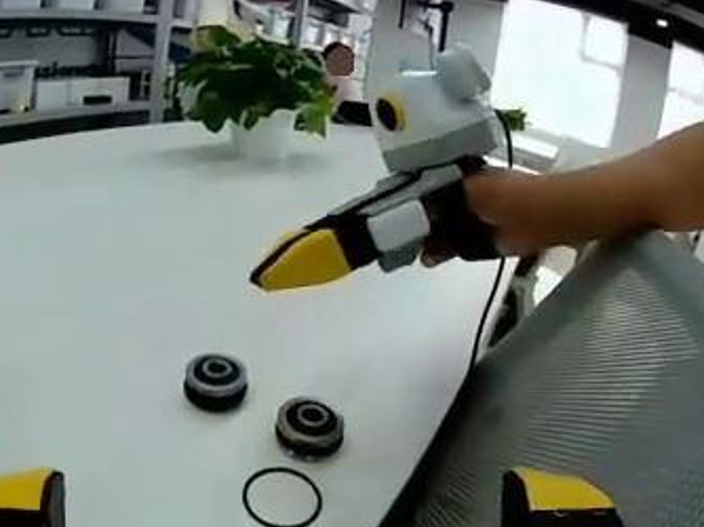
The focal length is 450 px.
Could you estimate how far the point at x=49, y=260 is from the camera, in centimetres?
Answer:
About 40 centimetres from the camera.
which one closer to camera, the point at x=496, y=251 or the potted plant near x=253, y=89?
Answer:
The point at x=496, y=251 is nearer.
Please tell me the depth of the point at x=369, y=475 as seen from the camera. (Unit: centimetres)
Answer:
The camera is 25 centimetres from the point at x=369, y=475.
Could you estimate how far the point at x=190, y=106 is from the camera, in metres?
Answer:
Estimated at 0.98 metres.
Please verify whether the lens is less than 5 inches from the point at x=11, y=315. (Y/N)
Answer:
N
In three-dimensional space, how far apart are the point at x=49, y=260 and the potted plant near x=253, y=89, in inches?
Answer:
They're about 24 inches apart.
